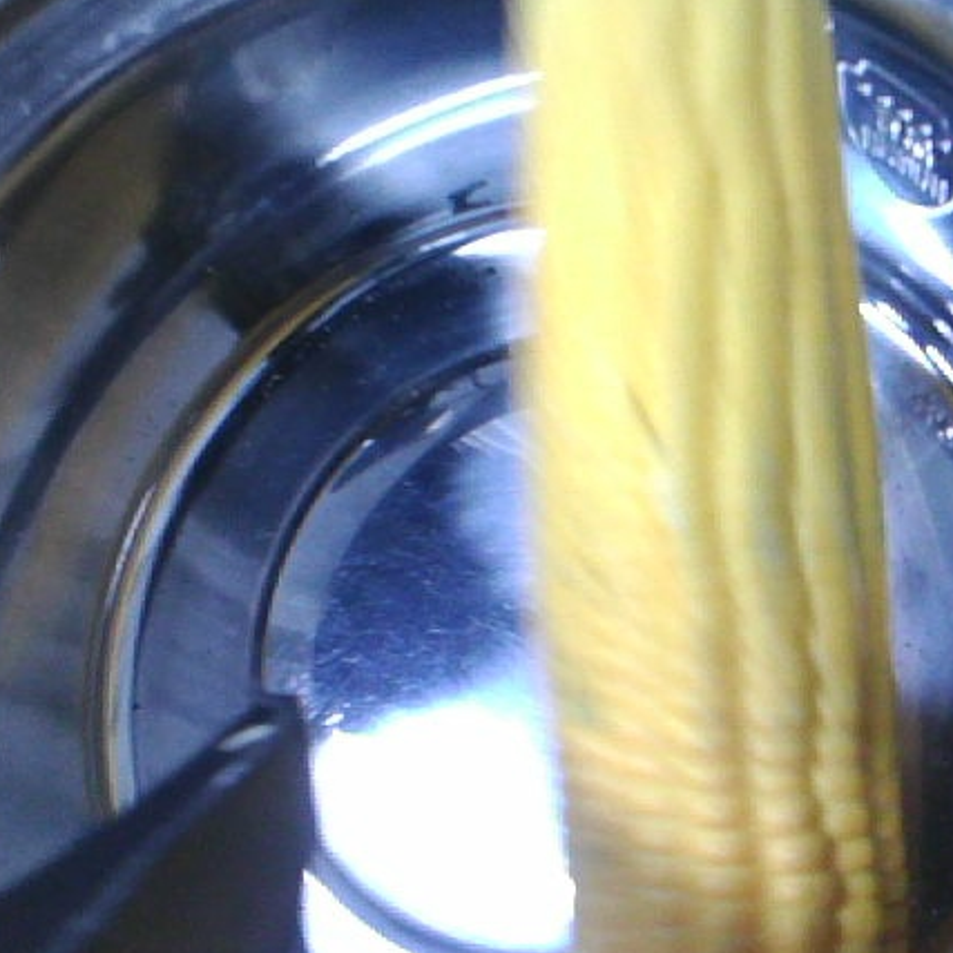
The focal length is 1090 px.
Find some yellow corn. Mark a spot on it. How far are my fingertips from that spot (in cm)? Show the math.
Where the fingertips would meet: pixel (633, 766), depth ≈ 11.7 cm
Yellow corn: pixel (695, 364), depth ≈ 11.1 cm
Ahead = object depth - fingertip depth = 11.1 - 11.7 = -0.6 cm
Right of the fingertips ≈ 0.6 cm
Down from the fingertips ≈ -4.3 cm
Total distance = √(ahead² + right² + down²) = √((-0.6)² + 0.6² + (-4.3)²) = 4.4 cm
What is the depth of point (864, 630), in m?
0.115
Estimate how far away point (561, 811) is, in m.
0.119
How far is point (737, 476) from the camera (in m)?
0.111
